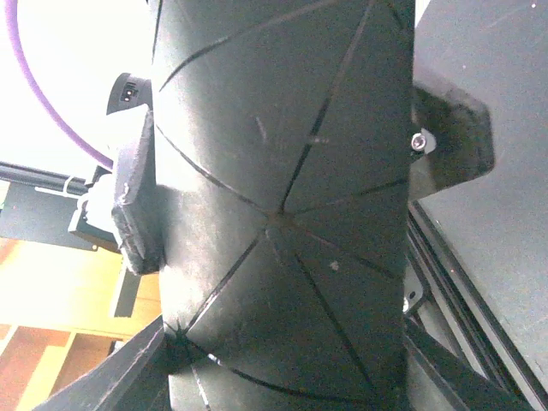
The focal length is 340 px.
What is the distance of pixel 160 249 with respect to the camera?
0.076 m

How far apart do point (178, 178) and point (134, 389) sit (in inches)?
1.59

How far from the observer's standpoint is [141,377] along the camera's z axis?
6.3cm

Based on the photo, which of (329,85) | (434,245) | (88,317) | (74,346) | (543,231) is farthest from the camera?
(74,346)

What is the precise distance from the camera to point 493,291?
292 millimetres

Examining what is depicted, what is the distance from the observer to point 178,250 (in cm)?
7.2

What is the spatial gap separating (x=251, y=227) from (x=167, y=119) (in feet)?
0.093

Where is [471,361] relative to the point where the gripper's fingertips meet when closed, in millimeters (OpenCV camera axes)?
(178, 107, 203)

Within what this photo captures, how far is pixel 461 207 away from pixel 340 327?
34.0 centimetres

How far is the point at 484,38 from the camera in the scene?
0.370m

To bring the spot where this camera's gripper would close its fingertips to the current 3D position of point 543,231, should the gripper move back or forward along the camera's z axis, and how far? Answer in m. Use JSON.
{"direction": "forward", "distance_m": 0.167}

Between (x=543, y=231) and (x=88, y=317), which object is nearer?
(x=543, y=231)

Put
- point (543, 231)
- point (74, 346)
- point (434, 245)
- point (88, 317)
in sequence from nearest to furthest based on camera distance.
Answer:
point (543, 231), point (434, 245), point (88, 317), point (74, 346)

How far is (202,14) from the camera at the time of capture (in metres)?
0.061

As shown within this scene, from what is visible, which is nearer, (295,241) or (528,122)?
(295,241)

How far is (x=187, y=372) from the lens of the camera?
0.075m

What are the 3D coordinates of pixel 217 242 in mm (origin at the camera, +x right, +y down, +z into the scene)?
(-11, 7, 67)

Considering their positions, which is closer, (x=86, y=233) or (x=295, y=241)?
(x=295, y=241)

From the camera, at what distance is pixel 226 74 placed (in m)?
0.061

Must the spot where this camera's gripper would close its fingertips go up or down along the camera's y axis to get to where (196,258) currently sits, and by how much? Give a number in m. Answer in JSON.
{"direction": "up", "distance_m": 0.023}

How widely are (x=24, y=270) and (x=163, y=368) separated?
2328 millimetres

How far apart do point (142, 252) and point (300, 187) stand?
0.120ft

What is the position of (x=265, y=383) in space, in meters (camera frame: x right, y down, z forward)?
(-0.001, 0.037, 0.070)

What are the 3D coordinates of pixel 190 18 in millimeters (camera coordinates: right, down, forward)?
(-15, -35, 62)

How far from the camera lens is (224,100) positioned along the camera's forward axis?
0.061 meters

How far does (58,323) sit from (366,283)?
231.2 cm

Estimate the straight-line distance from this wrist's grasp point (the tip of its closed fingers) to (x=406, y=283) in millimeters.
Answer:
343
